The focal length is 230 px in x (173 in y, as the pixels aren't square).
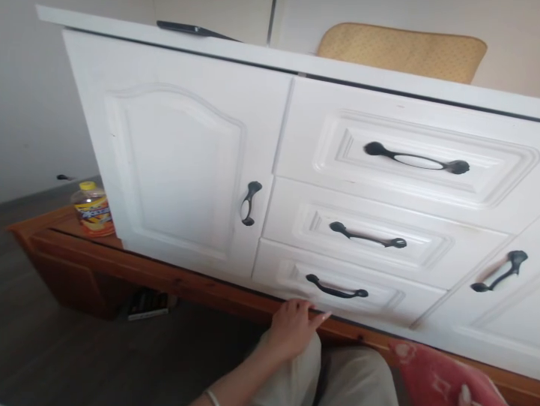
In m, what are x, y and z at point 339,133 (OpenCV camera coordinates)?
(0.097, -0.129, 0.302)

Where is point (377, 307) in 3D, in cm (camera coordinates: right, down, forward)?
(24.8, 31.9, 54.4)

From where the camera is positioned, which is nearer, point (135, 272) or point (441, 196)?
point (441, 196)

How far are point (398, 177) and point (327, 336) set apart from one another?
0.600m

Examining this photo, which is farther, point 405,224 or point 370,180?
point 405,224

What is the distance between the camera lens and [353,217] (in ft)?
1.313

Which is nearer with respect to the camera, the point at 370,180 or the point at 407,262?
the point at 370,180

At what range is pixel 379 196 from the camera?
1.134 feet

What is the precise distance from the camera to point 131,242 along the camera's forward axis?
772mm

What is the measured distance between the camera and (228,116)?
14.67 inches

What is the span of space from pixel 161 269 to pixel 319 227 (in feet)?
1.786

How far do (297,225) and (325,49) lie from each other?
149.6 centimetres

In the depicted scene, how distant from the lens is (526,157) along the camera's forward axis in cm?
22.5

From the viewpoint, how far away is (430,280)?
433 millimetres

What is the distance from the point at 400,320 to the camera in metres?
0.545

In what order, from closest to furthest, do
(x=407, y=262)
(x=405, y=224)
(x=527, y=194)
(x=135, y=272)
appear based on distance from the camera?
(x=527, y=194) < (x=405, y=224) < (x=407, y=262) < (x=135, y=272)

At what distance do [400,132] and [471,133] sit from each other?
0.083m

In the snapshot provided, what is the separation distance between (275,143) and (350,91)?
0.152 metres

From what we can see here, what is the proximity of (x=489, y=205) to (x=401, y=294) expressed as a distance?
326mm

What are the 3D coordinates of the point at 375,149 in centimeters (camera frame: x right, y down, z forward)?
(14.1, -9.3, 28.2)

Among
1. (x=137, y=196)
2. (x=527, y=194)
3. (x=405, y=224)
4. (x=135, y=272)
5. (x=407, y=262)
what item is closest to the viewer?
(x=527, y=194)

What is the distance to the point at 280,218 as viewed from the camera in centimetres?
47.7

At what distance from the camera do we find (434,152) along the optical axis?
26.5 cm
